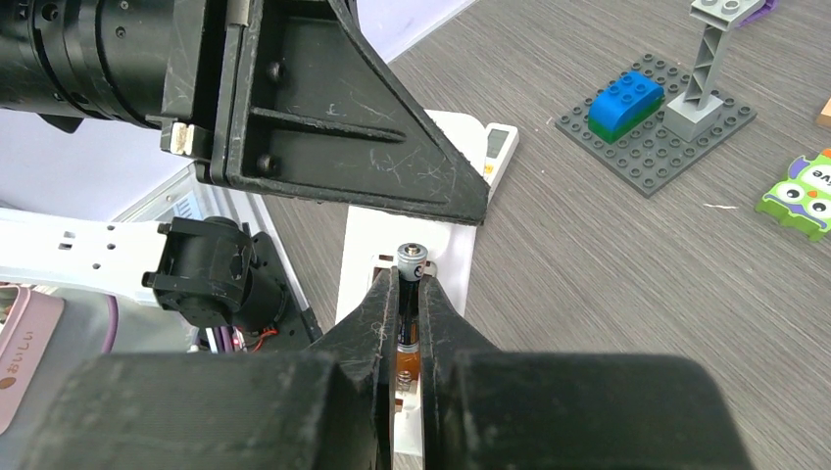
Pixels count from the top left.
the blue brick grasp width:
1.5 inches
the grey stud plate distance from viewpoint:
15.8 inches
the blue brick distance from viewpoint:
15.4 inches
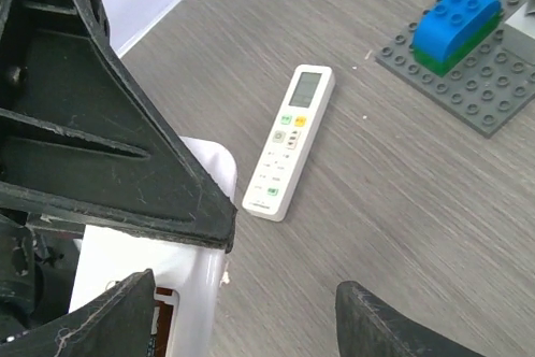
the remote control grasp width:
1.5 inches
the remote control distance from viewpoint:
16.1 inches
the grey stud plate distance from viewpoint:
14.5 inches
